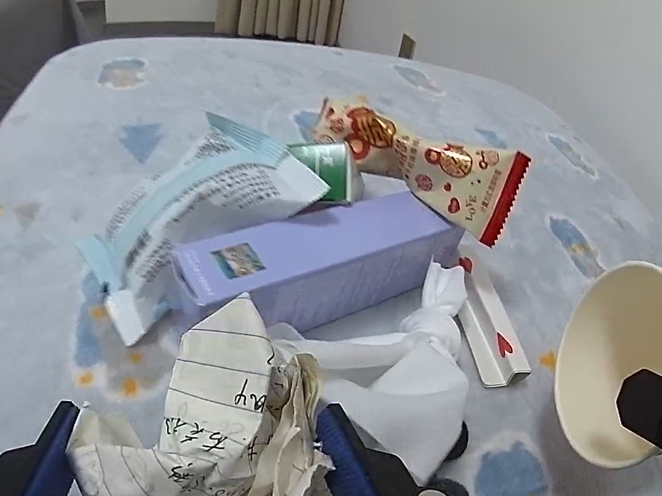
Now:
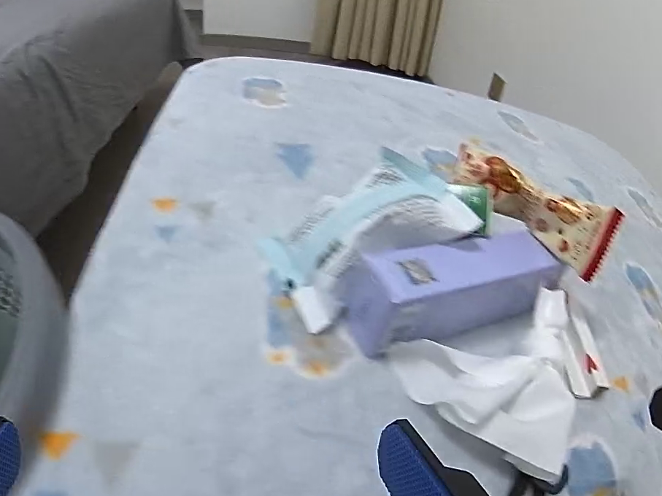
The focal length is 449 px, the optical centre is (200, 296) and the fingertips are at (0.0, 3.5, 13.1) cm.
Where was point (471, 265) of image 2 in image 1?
[318, 243]
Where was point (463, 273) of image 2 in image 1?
[304, 255]
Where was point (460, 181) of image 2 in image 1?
[319, 142]
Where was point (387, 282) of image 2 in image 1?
[194, 279]
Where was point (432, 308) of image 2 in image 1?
[261, 303]
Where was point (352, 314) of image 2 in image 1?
[177, 318]
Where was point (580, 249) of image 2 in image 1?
[475, 207]
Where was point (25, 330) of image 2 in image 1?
out of view
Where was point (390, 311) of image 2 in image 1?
[198, 315]
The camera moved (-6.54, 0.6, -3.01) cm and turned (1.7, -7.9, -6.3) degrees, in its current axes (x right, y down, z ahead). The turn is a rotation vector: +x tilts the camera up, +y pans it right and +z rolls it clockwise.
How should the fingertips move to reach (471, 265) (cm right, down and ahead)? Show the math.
Match in image 1: (318, 243)
Lens distortion: too large to triangulate
Estimated depth: about 20.2 cm
Right of the camera: about 14.0 cm
Down from the camera: about -1.6 cm
From the fingertips = (right, down, depth) - fingertips = (14.0, -1.6, 20.2) - (0.0, 3.5, 13.1) = (14.0, -5.1, 7.1) cm
Is that point where the fingertips would close? no
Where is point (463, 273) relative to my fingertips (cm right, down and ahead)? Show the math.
Match in image 1: (304, 255)
Lens distortion: too large to triangulate
Estimated depth: about 19.8 cm
Right of the camera: about 13.2 cm
Down from the camera: about -1.2 cm
From the fingertips = (right, down, depth) - fingertips = (13.2, -1.2, 19.8) - (0.0, 3.5, 13.1) = (13.2, -4.7, 6.7) cm
Is that point where the fingertips would close? no
